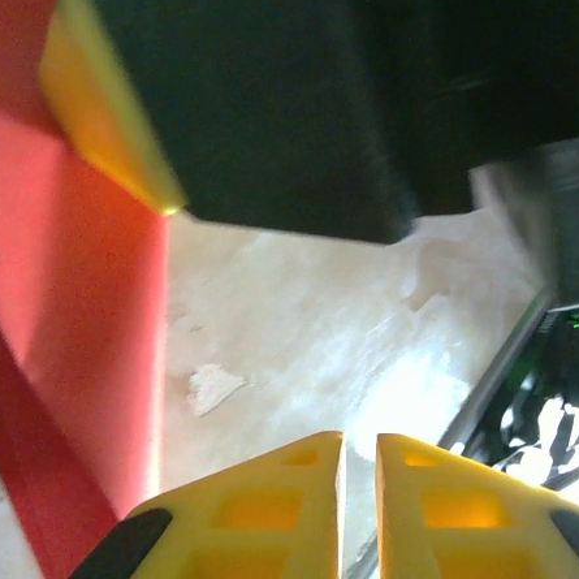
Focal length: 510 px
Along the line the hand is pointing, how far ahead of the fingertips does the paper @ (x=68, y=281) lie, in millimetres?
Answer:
21 millimetres
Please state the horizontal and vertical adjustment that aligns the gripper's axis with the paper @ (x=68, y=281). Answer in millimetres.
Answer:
left by 59 millimetres / up by 25 millimetres
